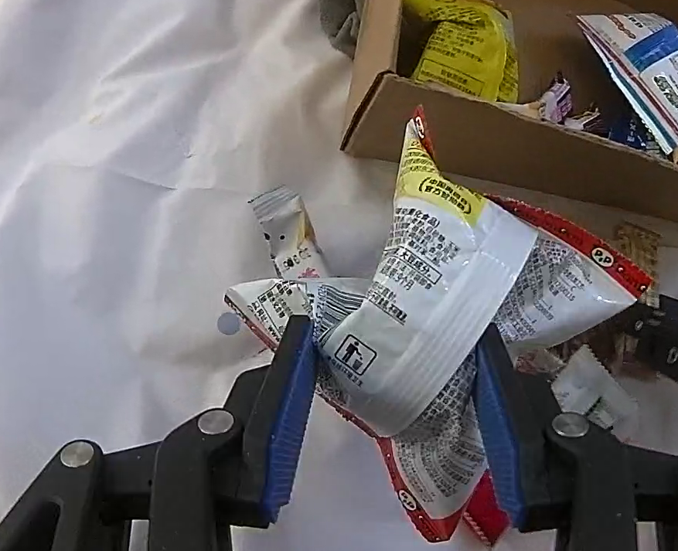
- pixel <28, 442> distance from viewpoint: 17.8 cm.
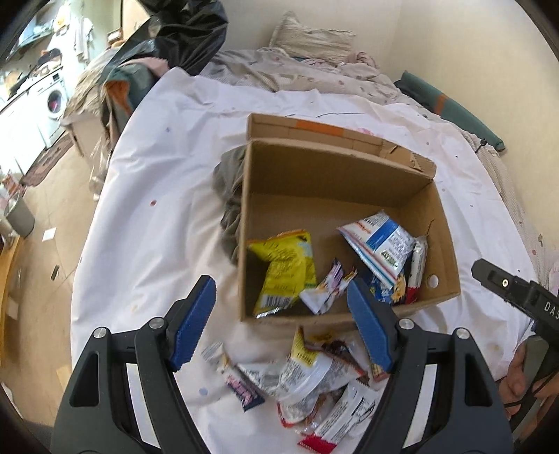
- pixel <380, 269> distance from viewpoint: 24.6 cm.
